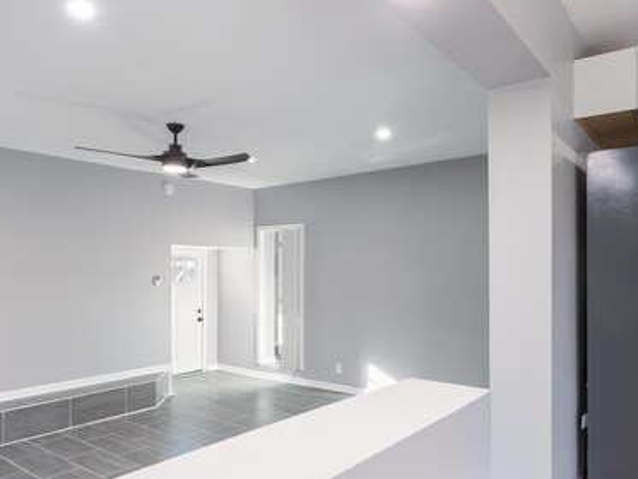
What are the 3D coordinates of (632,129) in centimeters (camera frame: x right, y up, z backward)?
(189, 66, -296)

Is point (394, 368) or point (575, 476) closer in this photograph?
point (575, 476)

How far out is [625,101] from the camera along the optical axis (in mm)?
2597

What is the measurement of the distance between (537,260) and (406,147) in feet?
8.99

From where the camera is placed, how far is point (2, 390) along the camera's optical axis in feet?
16.1

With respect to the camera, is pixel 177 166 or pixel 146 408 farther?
pixel 146 408

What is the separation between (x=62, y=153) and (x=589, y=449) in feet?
17.4

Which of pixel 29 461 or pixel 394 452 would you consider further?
pixel 29 461

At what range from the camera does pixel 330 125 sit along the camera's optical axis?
428 cm

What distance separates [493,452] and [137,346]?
4664 mm

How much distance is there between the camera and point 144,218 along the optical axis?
20.2 ft

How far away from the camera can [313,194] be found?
6586 millimetres

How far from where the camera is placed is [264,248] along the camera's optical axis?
7252mm

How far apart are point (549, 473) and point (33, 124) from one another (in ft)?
14.9

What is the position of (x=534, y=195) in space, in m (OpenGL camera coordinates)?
(1.07, 0.21, -2.43)

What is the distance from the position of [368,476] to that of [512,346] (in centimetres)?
162

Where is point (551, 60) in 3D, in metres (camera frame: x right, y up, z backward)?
(1.13, 0.86, -2.41)

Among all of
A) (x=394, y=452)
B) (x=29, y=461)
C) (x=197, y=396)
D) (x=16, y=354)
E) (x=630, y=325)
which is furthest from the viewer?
(x=197, y=396)

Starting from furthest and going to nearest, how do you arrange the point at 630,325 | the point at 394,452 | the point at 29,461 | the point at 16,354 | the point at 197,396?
the point at 197,396 → the point at 16,354 → the point at 29,461 → the point at 630,325 → the point at 394,452

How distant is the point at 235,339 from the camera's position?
24.6ft

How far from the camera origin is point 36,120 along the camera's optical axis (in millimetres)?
4236

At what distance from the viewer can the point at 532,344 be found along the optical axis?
2387mm

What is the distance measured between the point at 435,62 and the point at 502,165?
0.84 metres
